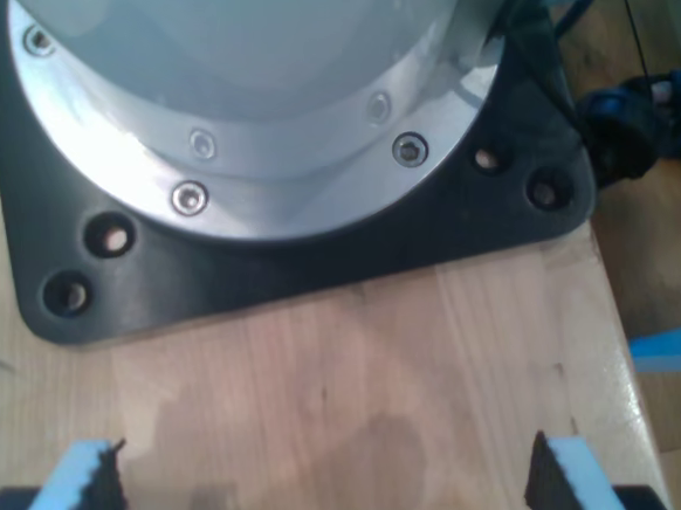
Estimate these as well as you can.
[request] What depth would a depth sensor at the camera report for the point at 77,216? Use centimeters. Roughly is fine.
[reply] ~18 cm
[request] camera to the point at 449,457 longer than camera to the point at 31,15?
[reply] yep
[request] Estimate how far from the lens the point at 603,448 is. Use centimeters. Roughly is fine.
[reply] ~18 cm
